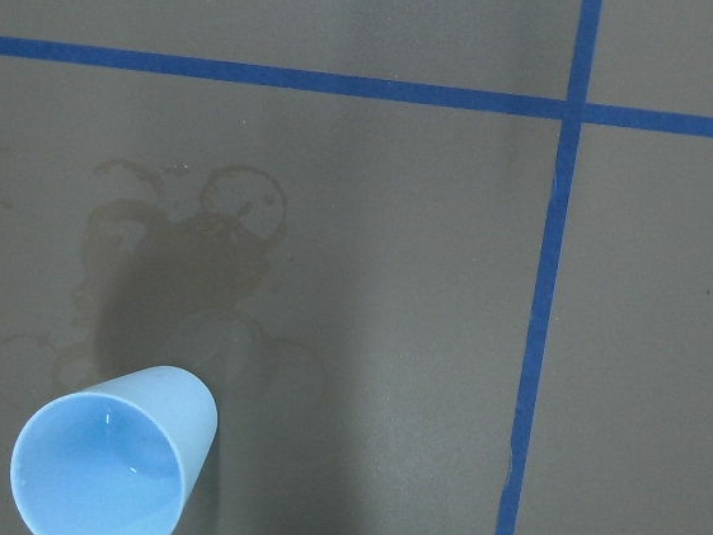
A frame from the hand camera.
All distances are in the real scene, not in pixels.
Straight-line distance, the spot at 514,503 to the spot at 463,325: 4 inches.
The photo places the spot at 637,397 at a depth of 12 inches.
The spot at 514,503 is at a depth of 13 inches.
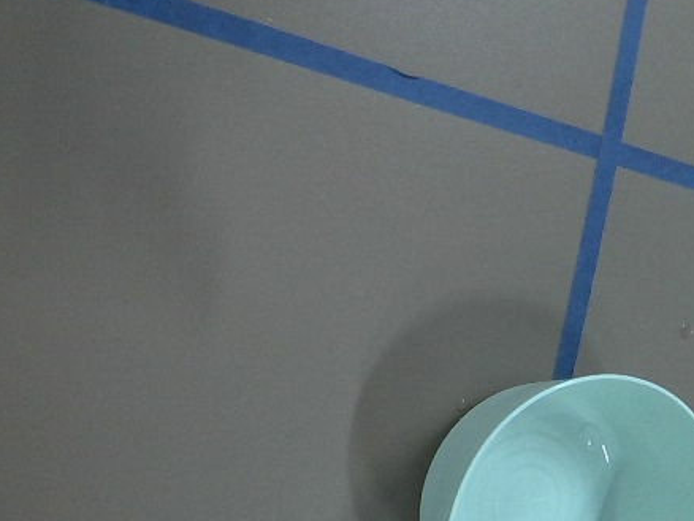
Straight-line distance, the spot at 72,483 to the spot at 129,146: 4 inches.
The photo places the spot at 129,146 at a depth of 10 inches.
The spot at 384,75 is at a depth of 11 inches.
